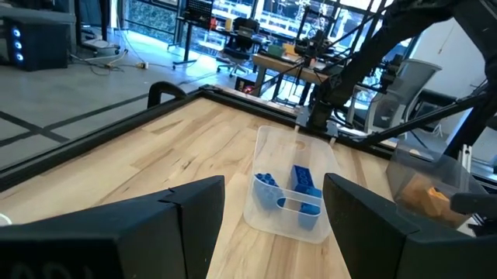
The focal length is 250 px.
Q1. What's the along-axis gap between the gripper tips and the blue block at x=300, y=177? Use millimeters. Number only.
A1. 313

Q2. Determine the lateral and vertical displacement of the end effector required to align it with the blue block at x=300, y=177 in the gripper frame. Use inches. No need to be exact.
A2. right by 3; down by 6

